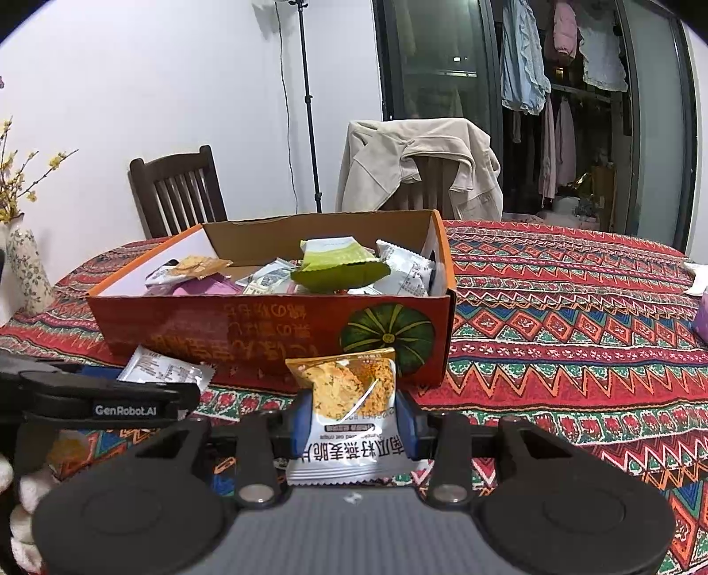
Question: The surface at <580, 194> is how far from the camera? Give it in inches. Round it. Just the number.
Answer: 109

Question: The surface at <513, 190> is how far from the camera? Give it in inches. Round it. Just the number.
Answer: 109

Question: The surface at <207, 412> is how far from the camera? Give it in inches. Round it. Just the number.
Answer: 8

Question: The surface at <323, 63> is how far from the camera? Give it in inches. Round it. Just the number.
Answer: 54

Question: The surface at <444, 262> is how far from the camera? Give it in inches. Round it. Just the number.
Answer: 9

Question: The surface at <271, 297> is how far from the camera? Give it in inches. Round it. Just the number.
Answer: 8

